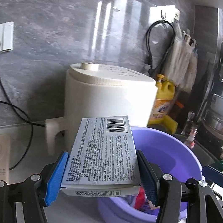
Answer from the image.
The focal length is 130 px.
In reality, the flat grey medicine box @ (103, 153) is 62 mm wide.
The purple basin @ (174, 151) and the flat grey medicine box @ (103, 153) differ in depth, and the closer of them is the flat grey medicine box.
